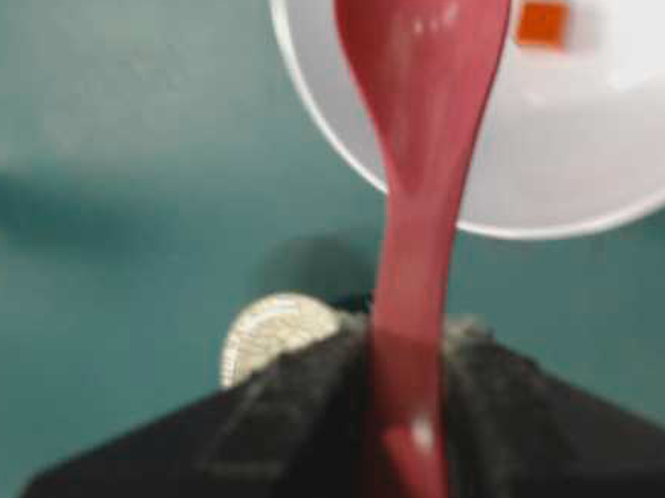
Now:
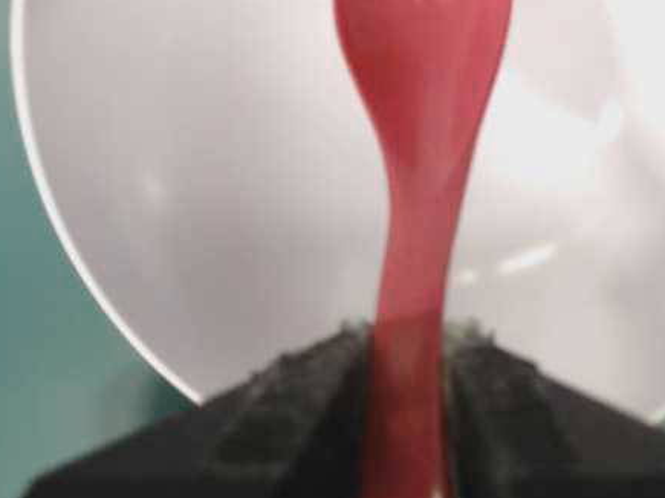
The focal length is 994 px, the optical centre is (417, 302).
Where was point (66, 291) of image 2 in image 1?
[256, 194]
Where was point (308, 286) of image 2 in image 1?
hidden
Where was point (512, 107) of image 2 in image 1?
[628, 14]
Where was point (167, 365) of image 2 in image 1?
[346, 148]
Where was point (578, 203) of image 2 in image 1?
out of view
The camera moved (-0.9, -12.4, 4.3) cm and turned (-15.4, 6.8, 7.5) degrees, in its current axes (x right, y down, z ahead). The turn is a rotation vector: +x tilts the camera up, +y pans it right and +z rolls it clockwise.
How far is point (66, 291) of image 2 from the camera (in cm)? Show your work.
Same point in image 1: (256, 194)
Lens distortion: small
Corrected for the turn = (256, 194) rotated by (15.4, -6.8, -7.5) degrees = (84, -65)
Parallax in y = -65 − 291 = -356 px
Pixels from centre = -65 − 302 = -367 px
Depth = (focal length × move down − pixels from centre × move ahead) / parallax = (994 × (-12.4) − (-367) × 4.3) / (-356) = (-12325.6 − (-1578.1)) / (-356) = -10747.5 / (-356) = 30.2 cm
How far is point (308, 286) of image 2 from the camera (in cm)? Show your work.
Same point in image 1: hidden, so can't triangulate
Depth ≈ 22.9 cm
